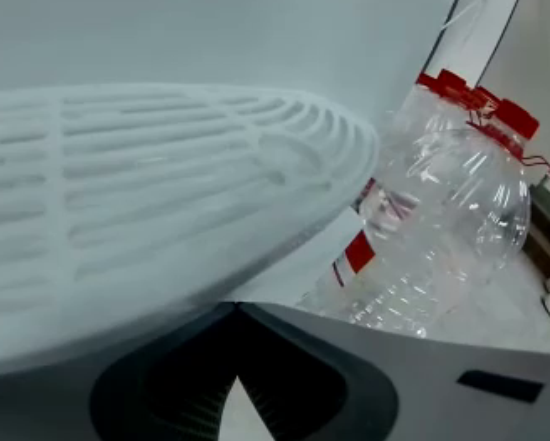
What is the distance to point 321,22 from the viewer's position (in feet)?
0.254

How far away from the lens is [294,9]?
0.068m

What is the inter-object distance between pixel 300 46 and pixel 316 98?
25 millimetres

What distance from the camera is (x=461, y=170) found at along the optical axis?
0.292 metres

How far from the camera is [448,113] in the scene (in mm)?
305

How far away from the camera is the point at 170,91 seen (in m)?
0.064

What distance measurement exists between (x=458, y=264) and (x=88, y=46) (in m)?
0.430

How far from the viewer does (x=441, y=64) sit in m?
0.912

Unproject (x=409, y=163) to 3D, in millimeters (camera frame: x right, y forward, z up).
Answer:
(195, 342, 77)

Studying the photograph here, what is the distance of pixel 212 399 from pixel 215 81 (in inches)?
4.85

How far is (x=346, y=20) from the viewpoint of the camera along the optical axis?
0.266 ft

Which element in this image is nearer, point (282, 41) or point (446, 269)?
point (282, 41)

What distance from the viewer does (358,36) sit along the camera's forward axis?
0.087 m

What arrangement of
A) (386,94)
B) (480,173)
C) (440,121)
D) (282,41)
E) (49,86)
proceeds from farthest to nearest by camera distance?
1. (440,121)
2. (480,173)
3. (386,94)
4. (282,41)
5. (49,86)

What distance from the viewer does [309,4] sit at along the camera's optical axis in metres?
0.069

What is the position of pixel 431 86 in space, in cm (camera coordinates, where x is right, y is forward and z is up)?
(28.3, 37.8, 22.5)

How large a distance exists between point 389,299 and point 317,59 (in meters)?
0.414

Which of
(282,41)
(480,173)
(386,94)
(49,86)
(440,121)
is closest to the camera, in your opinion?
(49,86)

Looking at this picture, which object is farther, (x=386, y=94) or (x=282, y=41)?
(x=386, y=94)

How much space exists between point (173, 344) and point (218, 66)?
0.306 feet

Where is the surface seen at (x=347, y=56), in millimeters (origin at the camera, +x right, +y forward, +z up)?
(33, 93, 68)

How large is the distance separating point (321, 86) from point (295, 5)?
3.8 centimetres

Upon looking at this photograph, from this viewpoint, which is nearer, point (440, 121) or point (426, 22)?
point (426, 22)
